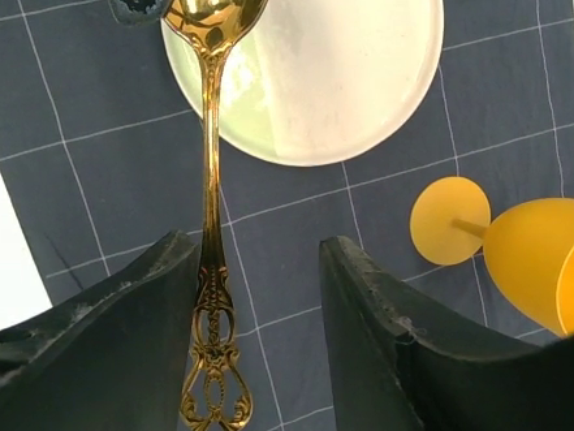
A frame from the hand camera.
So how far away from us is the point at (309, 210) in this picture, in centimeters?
39.7 cm

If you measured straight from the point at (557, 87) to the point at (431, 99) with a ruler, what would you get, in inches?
4.7 in

